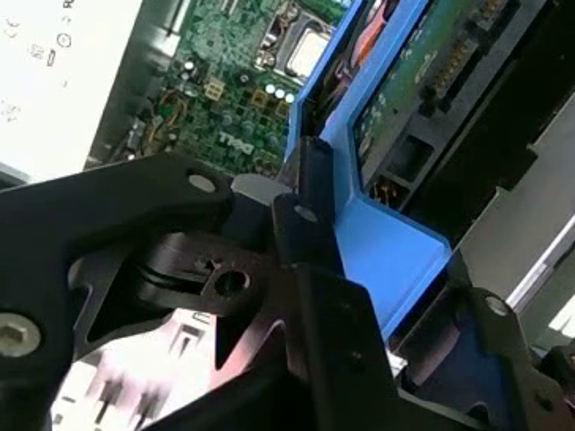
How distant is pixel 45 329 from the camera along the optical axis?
0.233 ft

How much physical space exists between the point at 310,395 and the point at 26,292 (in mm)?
36

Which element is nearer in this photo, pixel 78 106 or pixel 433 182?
pixel 433 182

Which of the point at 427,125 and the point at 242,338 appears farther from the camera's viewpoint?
the point at 427,125

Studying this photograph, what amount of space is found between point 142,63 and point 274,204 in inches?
11.49

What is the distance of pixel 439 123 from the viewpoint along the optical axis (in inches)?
4.99

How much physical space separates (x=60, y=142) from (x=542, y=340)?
44.5cm

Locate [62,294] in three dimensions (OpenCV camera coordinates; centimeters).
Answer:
(-2.7, 1.0, 7.7)

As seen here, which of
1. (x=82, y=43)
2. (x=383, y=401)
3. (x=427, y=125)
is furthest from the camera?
(x=82, y=43)

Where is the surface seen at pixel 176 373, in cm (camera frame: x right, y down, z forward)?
(-10.3, 14.7, 57.9)

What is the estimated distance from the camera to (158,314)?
106 mm

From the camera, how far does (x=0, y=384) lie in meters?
0.064

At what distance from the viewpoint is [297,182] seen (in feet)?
0.453

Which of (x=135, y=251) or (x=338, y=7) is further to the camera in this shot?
(x=338, y=7)

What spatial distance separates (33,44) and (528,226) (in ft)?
0.933

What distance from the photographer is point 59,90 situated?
299 mm

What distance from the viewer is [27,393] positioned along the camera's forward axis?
0.065 meters

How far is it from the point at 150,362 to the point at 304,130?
0.414 meters

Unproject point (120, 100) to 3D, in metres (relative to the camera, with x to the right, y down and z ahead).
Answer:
(-0.090, -0.062, 0.349)

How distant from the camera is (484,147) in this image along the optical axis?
126 millimetres

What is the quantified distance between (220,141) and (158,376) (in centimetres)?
24.8

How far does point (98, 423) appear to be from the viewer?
58.3 cm

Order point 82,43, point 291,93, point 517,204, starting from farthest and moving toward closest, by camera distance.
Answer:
point 291,93
point 517,204
point 82,43
